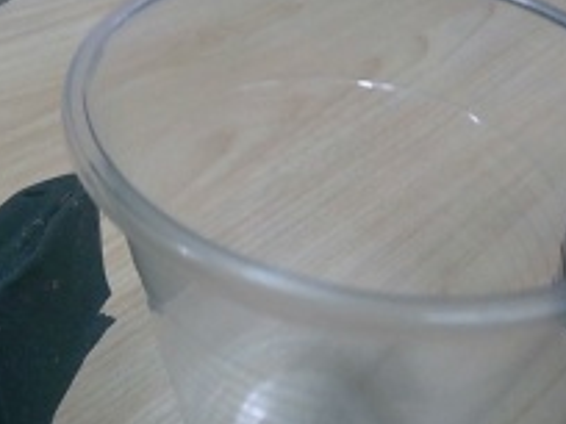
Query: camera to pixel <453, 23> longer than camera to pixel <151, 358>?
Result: No.
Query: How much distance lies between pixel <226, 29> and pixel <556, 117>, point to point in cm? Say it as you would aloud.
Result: Six centimetres.
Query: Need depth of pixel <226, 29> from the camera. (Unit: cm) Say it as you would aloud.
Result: Ten centimetres.
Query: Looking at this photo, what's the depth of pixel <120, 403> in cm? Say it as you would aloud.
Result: Fourteen centimetres.
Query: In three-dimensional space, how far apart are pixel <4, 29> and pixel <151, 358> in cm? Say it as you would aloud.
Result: Eighteen centimetres.
